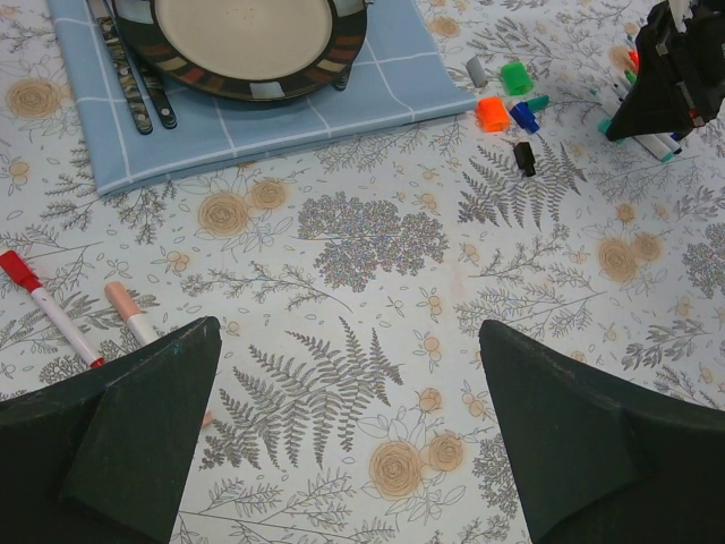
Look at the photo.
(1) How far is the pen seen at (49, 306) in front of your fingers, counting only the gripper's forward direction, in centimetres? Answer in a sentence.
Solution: Ignoring sideways offset, the pen seen at (49, 306) is ahead of the fingertips along the gripper's pointing direction by 9.5 cm.
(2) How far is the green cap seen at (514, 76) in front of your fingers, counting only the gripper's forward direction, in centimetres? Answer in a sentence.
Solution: Ignoring sideways offset, the green cap seen at (514, 76) is ahead of the fingertips along the gripper's pointing direction by 37.0 cm.
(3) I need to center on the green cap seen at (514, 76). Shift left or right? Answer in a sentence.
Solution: The green cap seen at (514, 76) lies to the gripper's right.
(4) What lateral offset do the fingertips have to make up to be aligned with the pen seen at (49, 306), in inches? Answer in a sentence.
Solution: The left/right gap between the gripper fingers and the pen seen at (49, 306) measures 8.3 in left.
